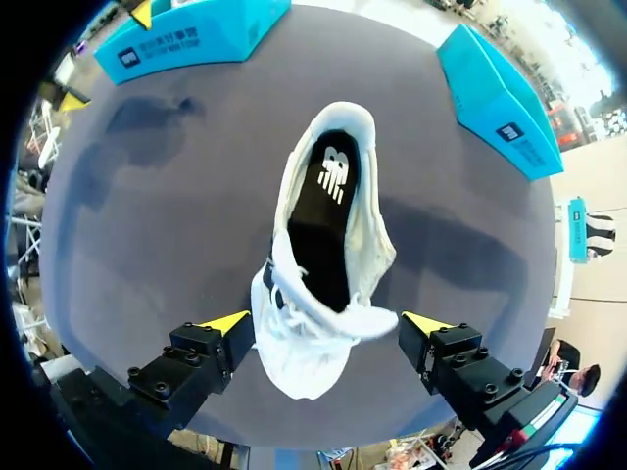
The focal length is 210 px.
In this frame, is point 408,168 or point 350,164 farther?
point 408,168

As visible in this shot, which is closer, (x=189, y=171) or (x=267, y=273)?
(x=267, y=273)

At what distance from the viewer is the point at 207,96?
0.21m

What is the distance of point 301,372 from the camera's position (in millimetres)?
167

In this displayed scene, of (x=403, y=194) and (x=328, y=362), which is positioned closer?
(x=328, y=362)

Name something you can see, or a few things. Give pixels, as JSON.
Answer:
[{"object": "tongue", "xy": [338, 317]}]

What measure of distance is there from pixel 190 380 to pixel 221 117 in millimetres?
293

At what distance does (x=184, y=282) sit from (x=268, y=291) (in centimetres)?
12.2

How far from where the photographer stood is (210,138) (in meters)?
0.21

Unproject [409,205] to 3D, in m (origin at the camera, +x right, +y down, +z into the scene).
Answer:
(0.113, -0.049, 0.264)

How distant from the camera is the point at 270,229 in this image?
227mm

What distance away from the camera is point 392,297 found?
0.828 feet

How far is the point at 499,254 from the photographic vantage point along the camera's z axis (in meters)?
0.31

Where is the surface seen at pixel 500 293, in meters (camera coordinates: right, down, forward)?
(0.357, 0.109, 0.305)

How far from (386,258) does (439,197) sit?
0.21 meters

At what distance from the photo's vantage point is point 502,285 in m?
0.31

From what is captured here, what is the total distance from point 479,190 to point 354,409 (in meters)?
0.43

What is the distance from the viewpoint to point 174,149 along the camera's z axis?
20.3 cm
